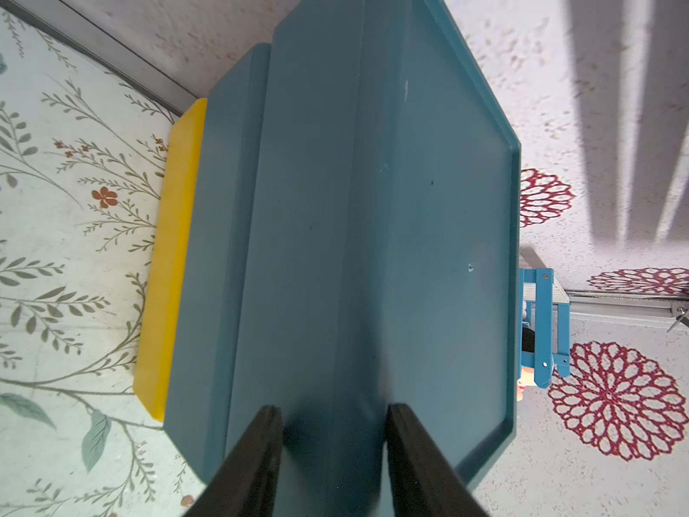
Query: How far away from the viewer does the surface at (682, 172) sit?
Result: Estimated at 27.8 centimeters.
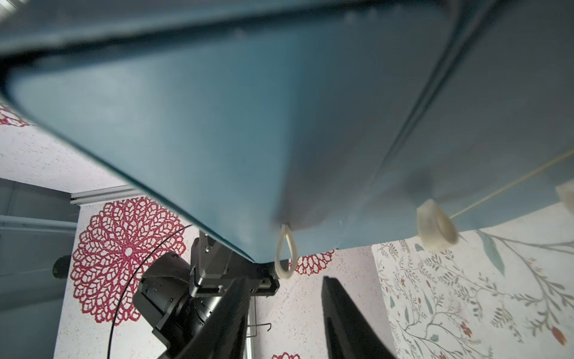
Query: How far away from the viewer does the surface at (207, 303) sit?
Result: Estimated at 25.8 centimeters.
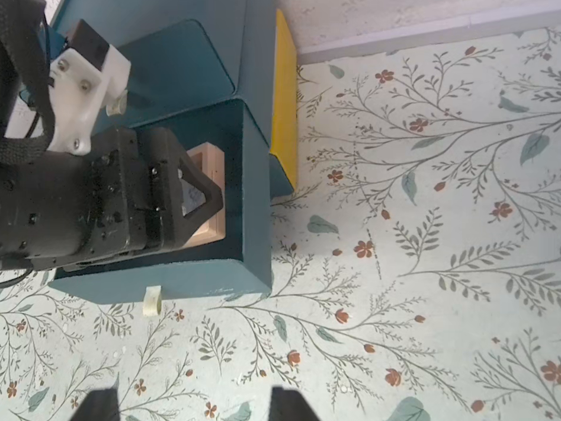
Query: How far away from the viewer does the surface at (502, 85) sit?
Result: Estimated at 42.2 centimeters.
